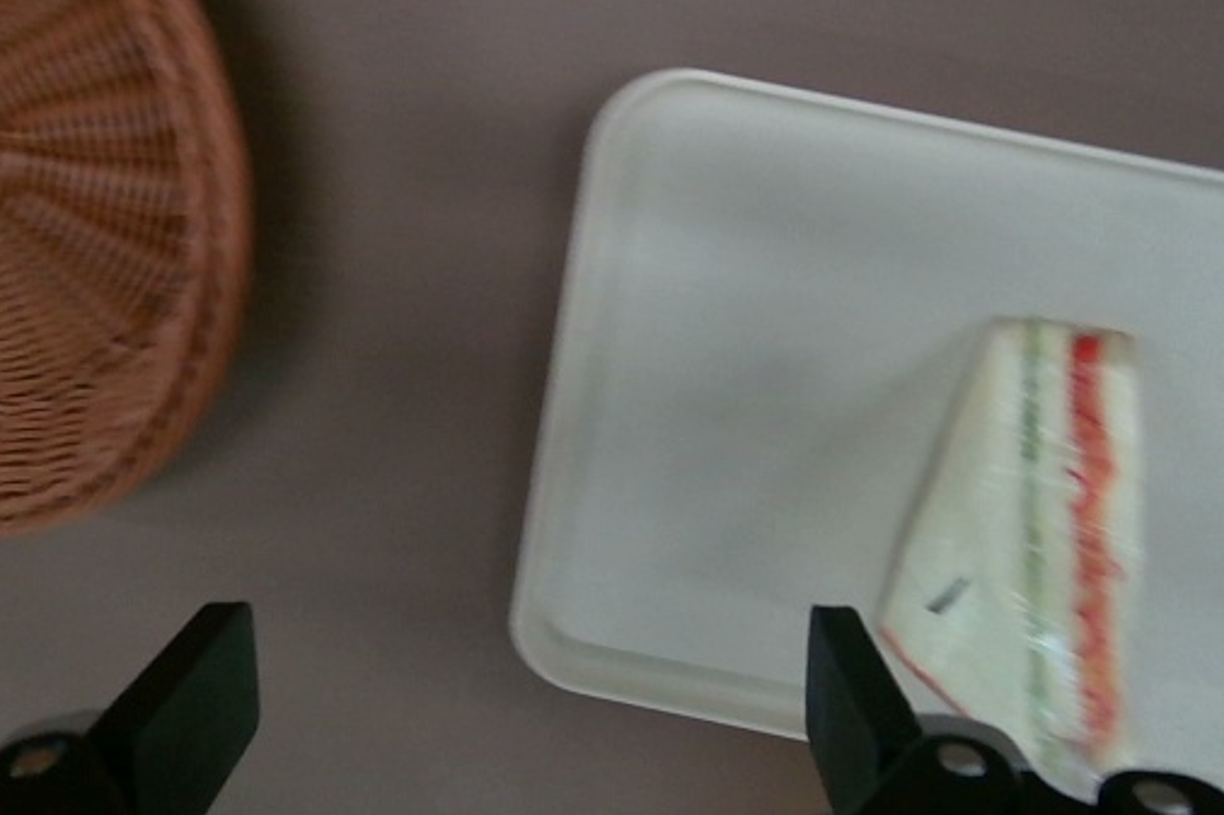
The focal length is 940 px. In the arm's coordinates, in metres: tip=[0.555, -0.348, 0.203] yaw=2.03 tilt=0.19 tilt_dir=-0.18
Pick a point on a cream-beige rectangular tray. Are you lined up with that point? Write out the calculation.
Cream-beige rectangular tray: at (792, 259)
Going straight down, the gripper lands at: (632, 292)
Gap right in the picture: about 0.058 m
Gap up in the picture: about 0.014 m
Picture right, in the arm's axes = (cos(yaw), sin(yaw)) = (cos(2.03), sin(2.03)) = (-0.443, 0.896)
Picture up, in the arm's axes = (-sin(yaw), cos(yaw)) = (-0.896, -0.443)
Move = gap right * picture right + gap up * picture up = 0.058 * (-0.443, 0.896) + 0.014 * (-0.896, -0.443) = (-0.038, 0.046) m
Goal = tip + move = (0.555, -0.348) + (-0.038, 0.046) = (0.517, -0.302) m
Distance to move = sqrt((-0.038)^2 + 0.046^2) = 0.060 m
Lined up (within 0.02 m)? 0.060 >= 0.02, so no
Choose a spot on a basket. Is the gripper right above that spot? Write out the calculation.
Basket: at (39, 235)
Going straight down, the gripper lands at: (632, 292)
Gap right in the picture: about -0.225 m
Gap up in the picture: about 0.021 m
Picture right, in the arm's axes = (cos(yaw), sin(yaw)) = (cos(2.03), sin(2.03)) = (-0.443, 0.896)
Picture up, in the arm's axes = (-sin(yaw), cos(yaw)) = (-0.896, -0.443)
Move = gap right * picture right + gap up * picture up = -0.225 * (-0.443, 0.896) + 0.021 * (-0.896, -0.443) = (0.081, -0.211) m
Goal = tip + move = (0.555, -0.348) + (0.081, -0.211) = (0.636, -0.559) m
Distance to move = sqrt(0.081^2 + (-0.211)^2) = 0.226 m
Lined up (within 0.02 m)? 0.226 >= 0.02, so no
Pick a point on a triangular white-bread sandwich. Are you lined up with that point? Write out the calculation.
Triangular white-bread sandwich: at (1014, 586)
Going straight down, the gripper lands at: (632, 292)
Gap right in the picture: about 0.147 m
Gap up in the picture: about -0.111 m
Picture right, in the arm's axes = (cos(yaw), sin(yaw)) = (cos(2.03), sin(2.03)) = (-0.443, 0.896)
Picture up, in the arm's axes = (-sin(yaw), cos(yaw)) = (-0.896, -0.443)
Move = gap right * picture right + gap up * picture up = 0.147 * (-0.443, 0.896) + (-0.111) * (-0.896, -0.443) = (0.034, 0.181) m
Goal = tip + move = (0.555, -0.348) + (0.034, 0.181) = (0.589, -0.167) m
Distance to move = sqrt(0.034^2 + 0.181^2) = 0.184 m
Lined up (within 0.02 m)? 0.184 >= 0.02, so no
